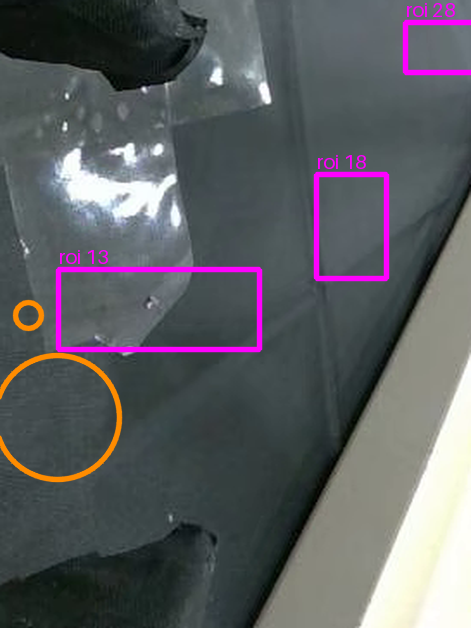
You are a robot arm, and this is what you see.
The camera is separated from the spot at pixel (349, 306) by 29.0 cm.
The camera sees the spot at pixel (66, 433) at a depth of 17.3 cm.
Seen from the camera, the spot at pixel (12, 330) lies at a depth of 15.8 cm.
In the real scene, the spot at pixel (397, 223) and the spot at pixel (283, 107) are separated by 10.7 cm, point to point.
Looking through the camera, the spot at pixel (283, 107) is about 23.7 cm away.
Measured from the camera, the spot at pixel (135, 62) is 9.4 cm away.
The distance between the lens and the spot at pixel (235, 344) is 22.7 cm.
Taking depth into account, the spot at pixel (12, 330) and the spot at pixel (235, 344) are 8.5 cm apart.
